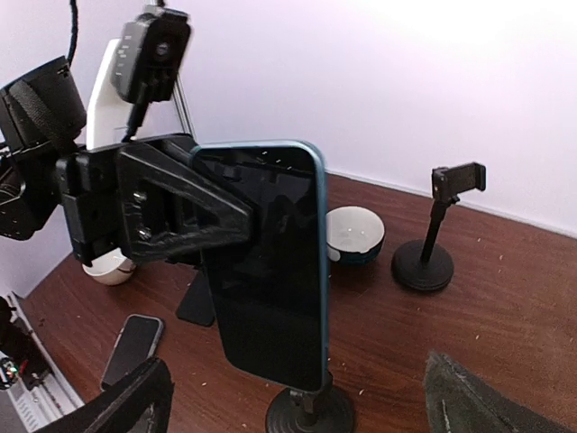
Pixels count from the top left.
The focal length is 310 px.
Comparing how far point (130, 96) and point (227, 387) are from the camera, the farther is point (227, 387).
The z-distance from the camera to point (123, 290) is 52 centimeters.
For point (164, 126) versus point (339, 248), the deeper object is point (164, 126).
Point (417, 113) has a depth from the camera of 58 centimeters.
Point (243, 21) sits 64 centimeters from the camera.
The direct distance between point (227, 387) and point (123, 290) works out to 30 centimeters.
